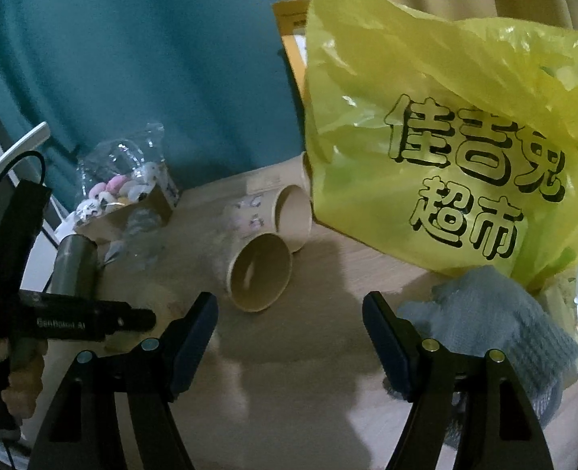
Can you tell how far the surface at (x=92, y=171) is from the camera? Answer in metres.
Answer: Approx. 0.370 m.
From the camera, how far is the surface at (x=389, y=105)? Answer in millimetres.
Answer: Approx. 173 mm.
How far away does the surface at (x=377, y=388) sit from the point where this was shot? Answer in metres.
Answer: Approx. 0.146 m.
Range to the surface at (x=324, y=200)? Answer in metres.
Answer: Approx. 0.256 m.
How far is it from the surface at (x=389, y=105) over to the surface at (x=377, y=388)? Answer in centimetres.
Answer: Approx. 21.9 cm.
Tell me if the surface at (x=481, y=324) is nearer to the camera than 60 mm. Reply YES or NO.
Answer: NO.
